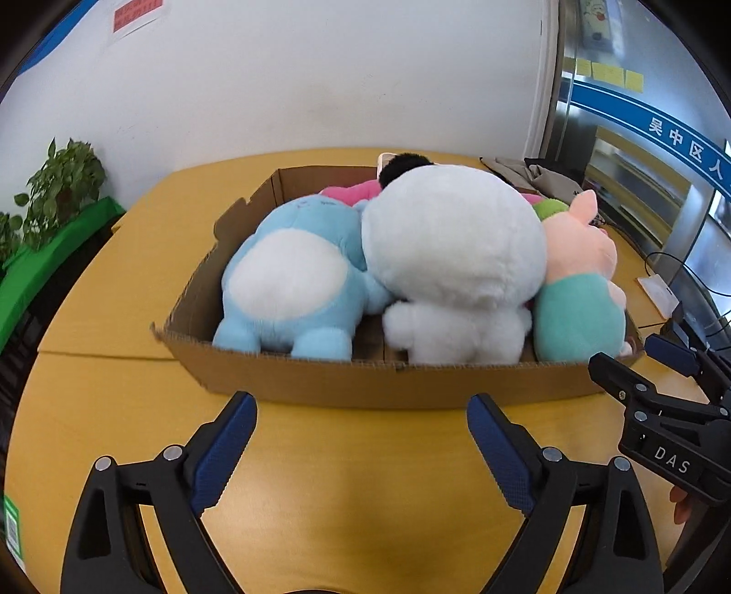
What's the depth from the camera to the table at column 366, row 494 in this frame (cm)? That's 17.9 cm.
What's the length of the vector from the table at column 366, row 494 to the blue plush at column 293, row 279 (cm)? Looks like 17.0 cm.
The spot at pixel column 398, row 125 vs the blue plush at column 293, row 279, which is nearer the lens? The blue plush at column 293, row 279 is closer to the camera.
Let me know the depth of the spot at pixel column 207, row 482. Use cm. About 6.2 cm.
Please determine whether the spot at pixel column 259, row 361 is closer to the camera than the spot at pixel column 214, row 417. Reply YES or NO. YES
